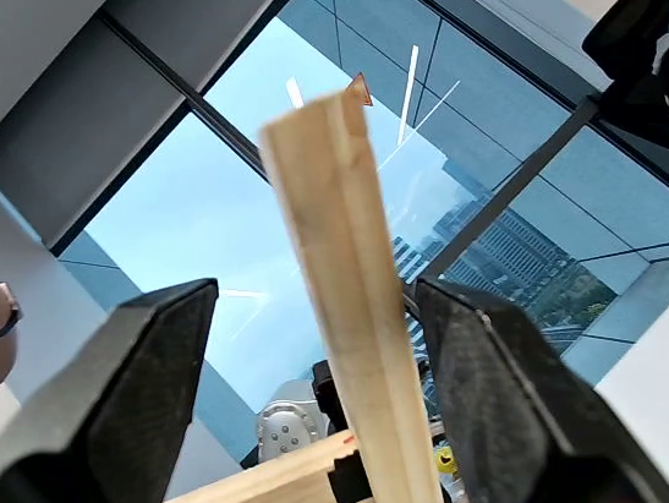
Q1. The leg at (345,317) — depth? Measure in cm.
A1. Roughly 8.5 cm.

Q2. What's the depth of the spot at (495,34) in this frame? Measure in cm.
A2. About 170.3 cm.

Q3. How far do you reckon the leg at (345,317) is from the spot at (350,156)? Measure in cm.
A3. The distance is about 3.6 cm.

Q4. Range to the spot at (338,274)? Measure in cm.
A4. I'd say 8.1 cm.

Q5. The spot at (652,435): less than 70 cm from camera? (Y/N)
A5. Y.

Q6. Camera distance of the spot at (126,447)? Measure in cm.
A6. The spot at (126,447) sits about 6.1 cm away.

